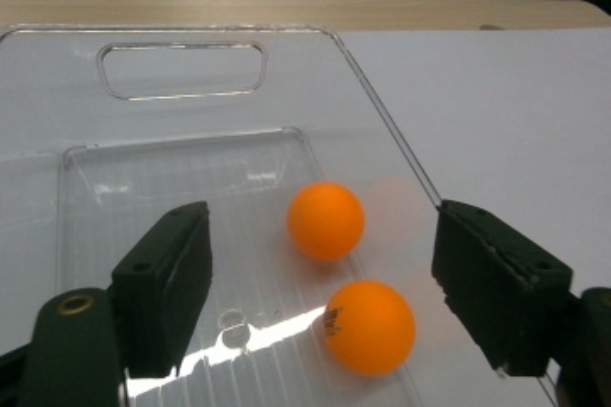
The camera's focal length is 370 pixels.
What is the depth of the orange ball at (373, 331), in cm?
15.2
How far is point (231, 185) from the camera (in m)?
0.225
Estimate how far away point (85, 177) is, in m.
0.211
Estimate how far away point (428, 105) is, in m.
0.309
